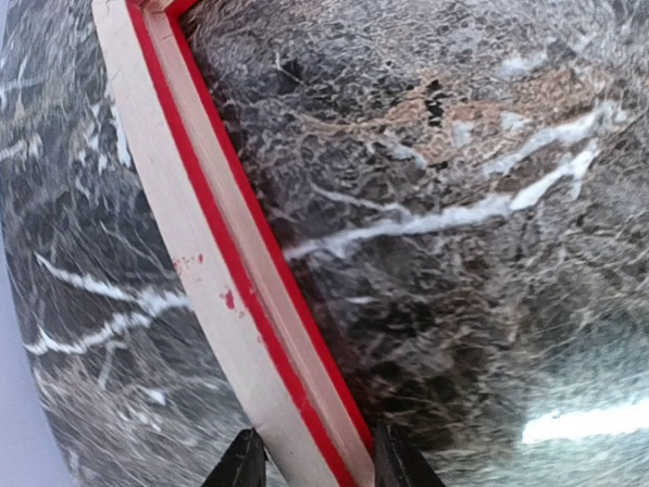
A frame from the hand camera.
<question>How much farther away does the spot at 64,486 sit than the spot at 408,416 (centimetres)? A rough figure will do. Digits only.</question>
<answer>10</answer>
<question>Under 13 cm from the camera, the spot at 579,273?</question>
<answer>yes</answer>
<question>depth of the spot at 498,140
In centimetres, please. A rough figure will do. Digits only.</question>
<answer>8</answer>
<question>Can you estimate how far the spot at 63,261 is from the spot at 497,311 (centimetres)? A rough figure will do. Digits only.</question>
<answer>17</answer>
<question>How far would I have to move to get from the spot at 579,273 to the spot at 189,76 in a straight line (centimetres)? A rough figure will do. Digits only.</question>
<answer>12</answer>
<question>Which is closer: the spot at 497,311, the spot at 63,261?</question>
<answer>spot at 497,311</answer>
<question>how far between the spot at 64,486 and the spot at 408,416
In centimetres, please. A rough figure will do. Digits only.</question>
<answer>28</answer>
